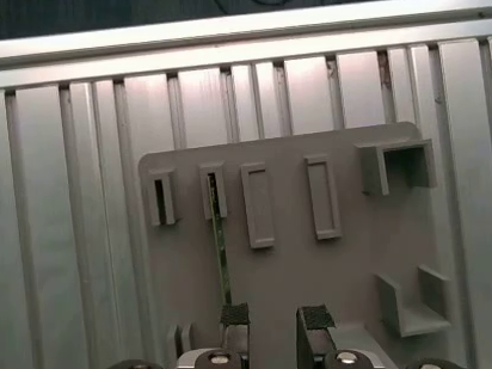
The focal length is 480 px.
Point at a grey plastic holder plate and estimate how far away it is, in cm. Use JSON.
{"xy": [311, 240], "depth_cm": 34.3}
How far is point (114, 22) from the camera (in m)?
1.175
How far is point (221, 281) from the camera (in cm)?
33.0
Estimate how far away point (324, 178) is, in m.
0.336
